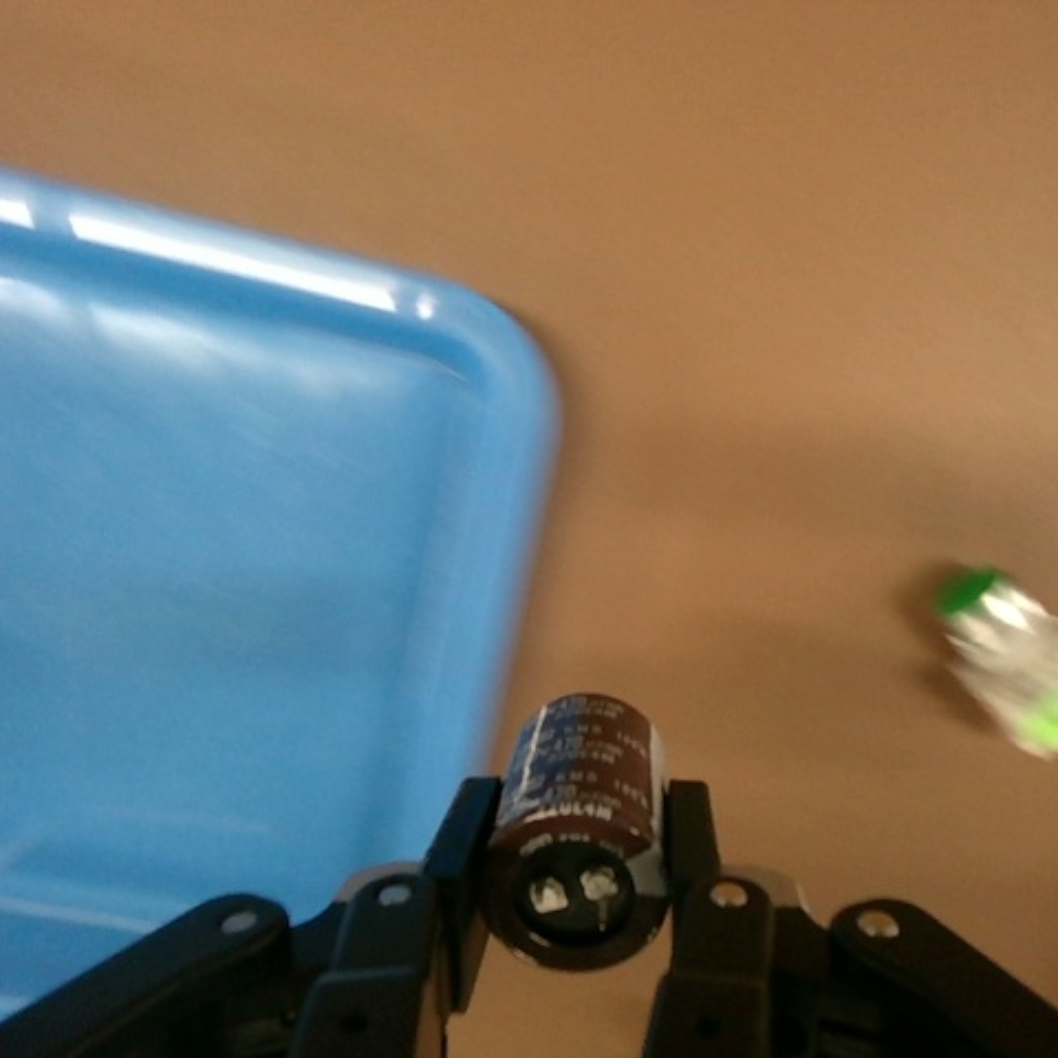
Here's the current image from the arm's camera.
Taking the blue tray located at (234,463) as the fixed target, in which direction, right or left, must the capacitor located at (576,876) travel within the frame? left
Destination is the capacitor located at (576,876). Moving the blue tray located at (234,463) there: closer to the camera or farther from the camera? closer
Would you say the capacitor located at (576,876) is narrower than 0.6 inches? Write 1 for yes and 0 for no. 0
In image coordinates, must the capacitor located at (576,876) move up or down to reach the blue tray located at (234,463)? up
